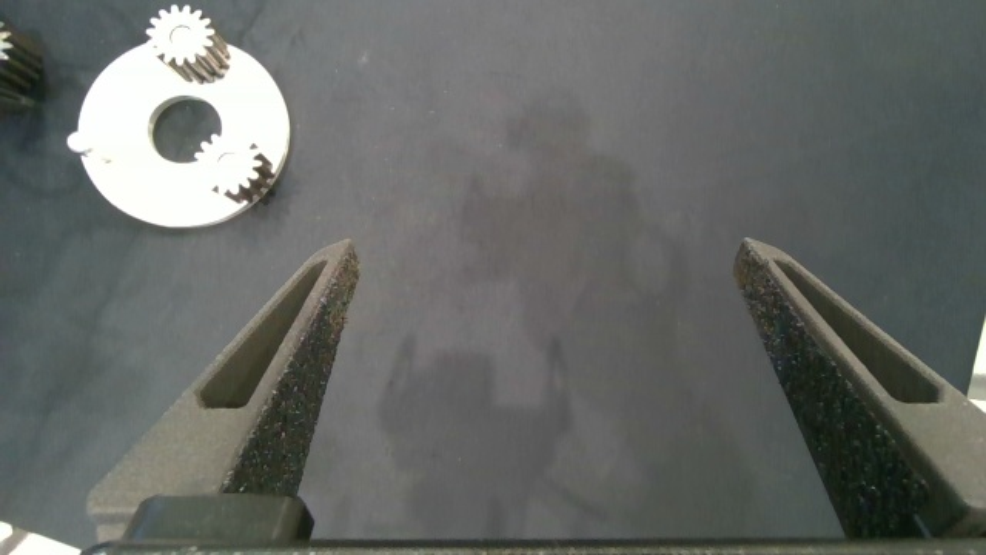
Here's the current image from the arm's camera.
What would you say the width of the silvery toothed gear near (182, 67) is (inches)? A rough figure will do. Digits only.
6

